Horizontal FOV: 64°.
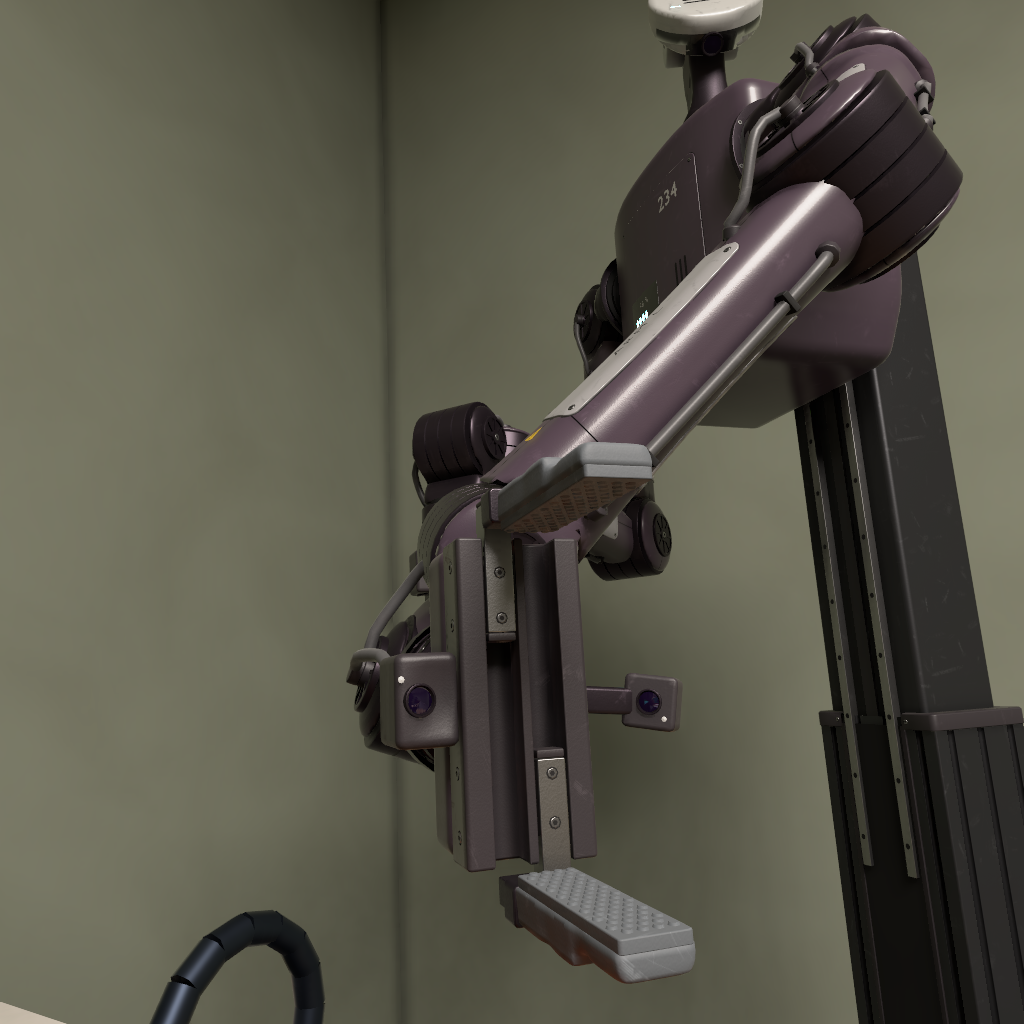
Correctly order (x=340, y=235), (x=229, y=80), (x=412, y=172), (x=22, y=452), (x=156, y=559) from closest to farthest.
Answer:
(x=22, y=452), (x=156, y=559), (x=229, y=80), (x=340, y=235), (x=412, y=172)

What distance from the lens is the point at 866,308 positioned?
767 mm

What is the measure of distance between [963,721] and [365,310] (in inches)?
62.82

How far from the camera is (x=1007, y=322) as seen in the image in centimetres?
142.6

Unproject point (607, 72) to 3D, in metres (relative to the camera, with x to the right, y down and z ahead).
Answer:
(0.220, -1.013, 1.880)

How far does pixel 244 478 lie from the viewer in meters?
1.535

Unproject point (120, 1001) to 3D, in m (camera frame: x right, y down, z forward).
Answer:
(-0.562, 0.703, 1.170)

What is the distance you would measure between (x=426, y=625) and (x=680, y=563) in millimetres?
1289

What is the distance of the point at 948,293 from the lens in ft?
4.844

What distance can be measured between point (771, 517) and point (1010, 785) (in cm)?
82.3

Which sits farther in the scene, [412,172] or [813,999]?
[412,172]

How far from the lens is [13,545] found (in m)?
1.122

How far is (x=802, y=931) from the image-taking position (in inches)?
55.77

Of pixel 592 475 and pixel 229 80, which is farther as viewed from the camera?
pixel 229 80

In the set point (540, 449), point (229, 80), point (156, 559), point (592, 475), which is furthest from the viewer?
point (229, 80)

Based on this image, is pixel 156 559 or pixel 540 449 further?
pixel 156 559

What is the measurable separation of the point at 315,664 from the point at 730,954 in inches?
37.11

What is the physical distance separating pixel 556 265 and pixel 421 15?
2.925ft

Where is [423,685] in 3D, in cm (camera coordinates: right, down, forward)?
(-3.0, 5.9, 27.6)

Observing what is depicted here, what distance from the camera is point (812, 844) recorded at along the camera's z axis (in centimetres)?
143.1

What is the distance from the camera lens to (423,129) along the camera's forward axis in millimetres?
2105

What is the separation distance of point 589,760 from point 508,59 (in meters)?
2.110

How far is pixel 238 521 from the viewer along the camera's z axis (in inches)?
59.29
